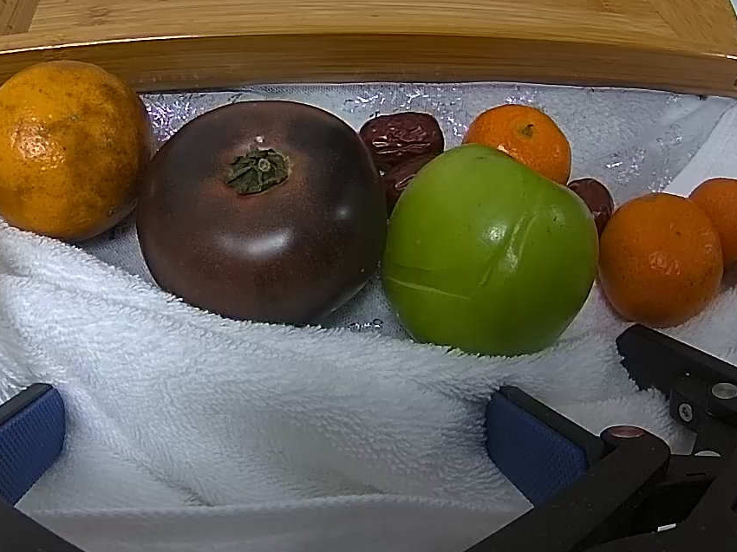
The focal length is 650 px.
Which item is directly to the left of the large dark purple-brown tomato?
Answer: A mottled orange fruit
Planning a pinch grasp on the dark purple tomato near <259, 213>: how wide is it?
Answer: Approx. 6.3 centimetres.
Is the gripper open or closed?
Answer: The gripper is open, with its two padded fingers apart.
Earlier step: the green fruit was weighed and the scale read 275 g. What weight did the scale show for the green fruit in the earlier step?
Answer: The scale showed 275 g.
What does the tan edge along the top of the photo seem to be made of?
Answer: It seems to be made of wood, possibly bamboo.
